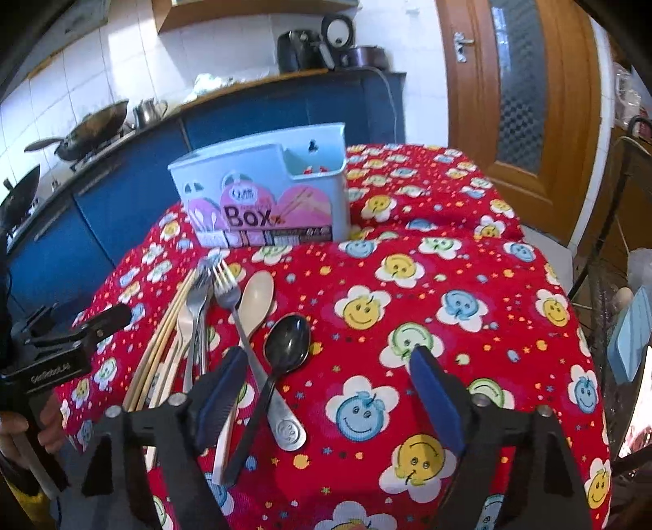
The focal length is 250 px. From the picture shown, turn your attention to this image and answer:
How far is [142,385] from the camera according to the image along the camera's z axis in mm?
154

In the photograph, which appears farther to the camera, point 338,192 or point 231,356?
point 338,192

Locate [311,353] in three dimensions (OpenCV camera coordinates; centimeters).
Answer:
(-1.0, 4.6, 15.9)

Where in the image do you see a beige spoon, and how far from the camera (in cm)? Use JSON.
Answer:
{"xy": [254, 303], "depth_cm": 19.4}

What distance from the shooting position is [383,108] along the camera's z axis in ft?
3.52

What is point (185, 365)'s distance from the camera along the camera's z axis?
0.17m

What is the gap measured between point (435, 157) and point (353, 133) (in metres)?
0.81

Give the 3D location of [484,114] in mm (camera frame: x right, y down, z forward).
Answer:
(808, -866, 871)

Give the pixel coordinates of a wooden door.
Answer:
(525,102)

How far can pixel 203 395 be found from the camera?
0.231 feet

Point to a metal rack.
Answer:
[611, 286]

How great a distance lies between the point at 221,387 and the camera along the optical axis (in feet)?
0.26

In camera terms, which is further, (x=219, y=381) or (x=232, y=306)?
(x=232, y=306)

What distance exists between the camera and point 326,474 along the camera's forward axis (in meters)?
0.10

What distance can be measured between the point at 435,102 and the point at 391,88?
25.6cm

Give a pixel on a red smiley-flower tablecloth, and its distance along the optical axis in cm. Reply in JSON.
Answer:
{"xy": [428, 326], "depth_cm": 15.5}

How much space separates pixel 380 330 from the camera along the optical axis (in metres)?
0.16

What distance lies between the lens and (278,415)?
12.3 cm

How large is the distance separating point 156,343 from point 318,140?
25.2cm

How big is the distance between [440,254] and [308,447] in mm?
180

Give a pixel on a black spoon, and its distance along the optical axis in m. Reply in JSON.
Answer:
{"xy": [285, 347], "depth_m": 0.153}

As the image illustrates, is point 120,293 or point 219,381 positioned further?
point 120,293
